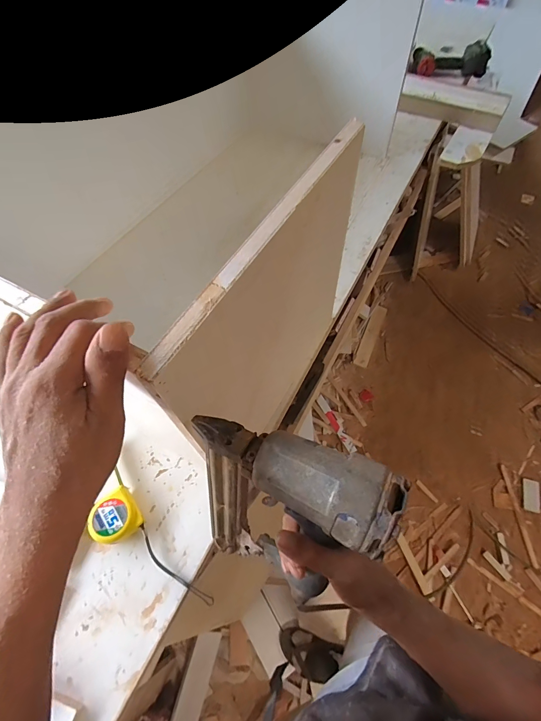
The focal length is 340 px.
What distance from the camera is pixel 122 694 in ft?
1.36

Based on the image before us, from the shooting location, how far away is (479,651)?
284 millimetres

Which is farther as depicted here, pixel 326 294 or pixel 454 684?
pixel 326 294

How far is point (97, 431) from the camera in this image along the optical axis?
0.637 ft

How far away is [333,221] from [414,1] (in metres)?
0.61

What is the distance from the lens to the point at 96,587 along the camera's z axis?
1.539 ft

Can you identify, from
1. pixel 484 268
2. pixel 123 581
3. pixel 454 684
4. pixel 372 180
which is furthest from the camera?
pixel 484 268

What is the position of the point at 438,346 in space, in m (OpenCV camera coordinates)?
(0.775, -0.066, 1.566)

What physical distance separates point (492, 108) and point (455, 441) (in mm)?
1113

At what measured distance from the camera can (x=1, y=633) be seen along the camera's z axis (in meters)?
0.16

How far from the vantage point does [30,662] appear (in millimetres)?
178

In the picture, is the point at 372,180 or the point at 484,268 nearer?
the point at 372,180

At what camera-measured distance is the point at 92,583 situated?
47.1 centimetres

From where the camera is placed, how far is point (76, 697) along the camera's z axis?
1.346 ft

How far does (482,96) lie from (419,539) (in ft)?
4.61

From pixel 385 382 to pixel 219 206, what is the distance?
100.8 cm

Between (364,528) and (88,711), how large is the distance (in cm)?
46.0

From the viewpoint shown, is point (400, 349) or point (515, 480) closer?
point (515, 480)

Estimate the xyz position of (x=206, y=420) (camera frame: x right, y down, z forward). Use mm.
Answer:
(-55, 52, 294)

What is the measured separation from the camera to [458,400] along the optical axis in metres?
1.41

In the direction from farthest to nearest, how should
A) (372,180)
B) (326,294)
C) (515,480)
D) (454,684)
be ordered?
(515,480)
(372,180)
(326,294)
(454,684)

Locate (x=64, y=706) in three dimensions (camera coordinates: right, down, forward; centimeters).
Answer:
(-23.9, 40.0, 39.3)

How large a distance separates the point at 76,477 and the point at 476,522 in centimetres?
139.1
